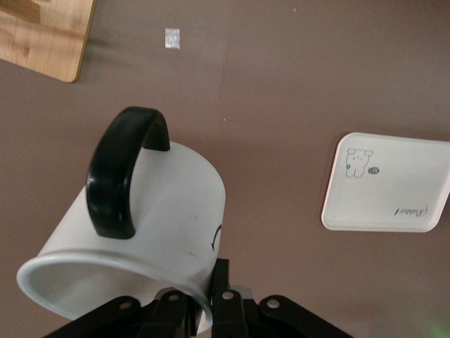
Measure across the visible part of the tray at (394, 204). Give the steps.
Real size ≈ 22.2 cm
Edges: (382, 231), (392, 136)
Apparent size = √((392 − 382)² + (231 − 136)²) = 96 px
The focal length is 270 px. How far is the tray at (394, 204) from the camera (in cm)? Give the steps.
Depth = focal length × real size / apparent size = 270 × 22.2 / 96 = 62.4 cm
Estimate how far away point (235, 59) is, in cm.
47.7
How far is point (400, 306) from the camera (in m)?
0.73
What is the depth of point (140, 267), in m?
0.11
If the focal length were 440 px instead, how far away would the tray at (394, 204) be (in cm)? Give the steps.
Depth = focal length × real size / apparent size = 440 × 22.2 / 96 = 101.8 cm
